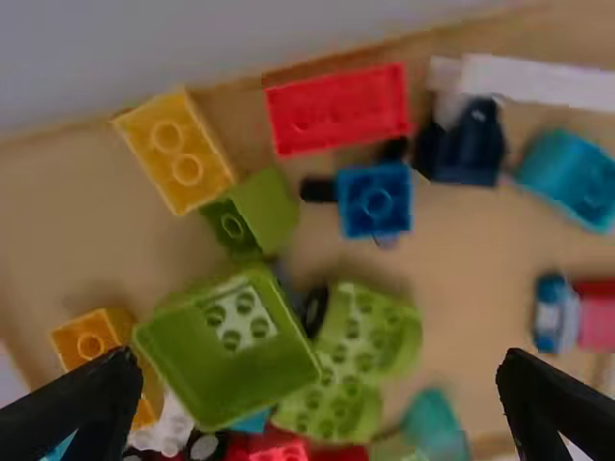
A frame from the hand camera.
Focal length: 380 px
[request] Starting from the current fingertip position, how should the arm move in the gripper frame to reach the small green block at (264, 211)? (in cm)
[reply] 2.4 cm to the left, then 0.4 cm up, then 9.3 cm forward
[request] Starting from the current fingertip position, how should the arm move in the gripper frame to reach the yellow block at (175, 152)? (in cm)
[reply] 6.3 cm to the left, then 3.2 cm up, then 9.4 cm forward
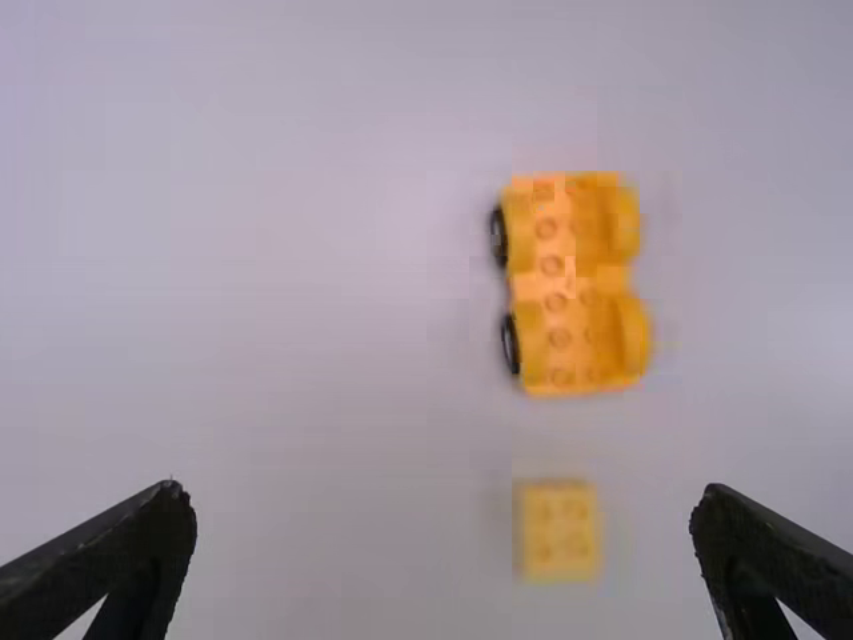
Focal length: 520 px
[request] Starting from the current fingertip position, how should the arm move in the gripper frame to reach the studded yellow block? (in cm)
[reply] 5.2 cm to the right, then 10.6 cm down, then 9.2 cm forward
